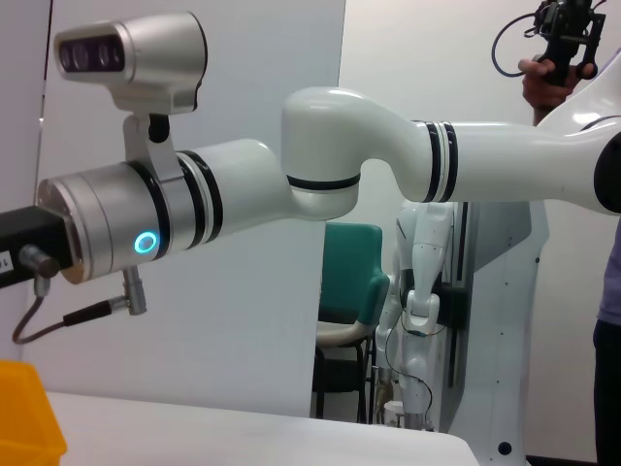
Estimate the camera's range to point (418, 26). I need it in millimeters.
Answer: About 2563 millimeters from the camera.
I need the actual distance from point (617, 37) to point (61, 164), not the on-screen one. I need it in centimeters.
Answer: I get 252.0 centimeters.
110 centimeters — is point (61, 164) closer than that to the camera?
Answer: yep
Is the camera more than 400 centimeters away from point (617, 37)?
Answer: nope
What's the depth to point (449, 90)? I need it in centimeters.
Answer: Depth: 256.4 centimeters.
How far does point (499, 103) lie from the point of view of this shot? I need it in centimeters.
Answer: Its depth is about 255.5 centimeters.
